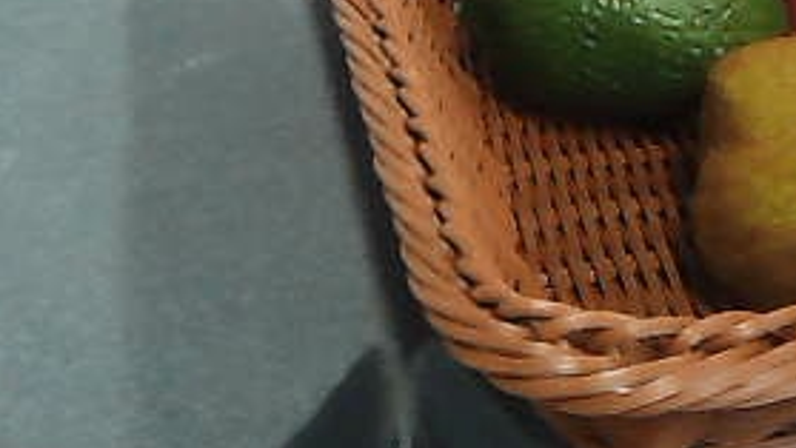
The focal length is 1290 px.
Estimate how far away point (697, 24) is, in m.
0.32
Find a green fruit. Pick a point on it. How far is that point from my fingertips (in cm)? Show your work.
Where the fingertips would meet: at (417, 384), depth ≈ 12.3 cm
Green fruit: at (603, 12), depth ≈ 31.8 cm
Ahead = object depth - fingertip depth = 31.8 - 12.3 = 19.5 cm
Right of the fingertips ≈ 4.7 cm
Down from the fingertips ≈ -4.5 cm
Distance = √(ahead² + right² + down²) = √(19.5² + 4.7² + (-4.5)²) = 20.6 cm
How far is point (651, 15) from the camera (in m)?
0.32
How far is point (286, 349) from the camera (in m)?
0.30
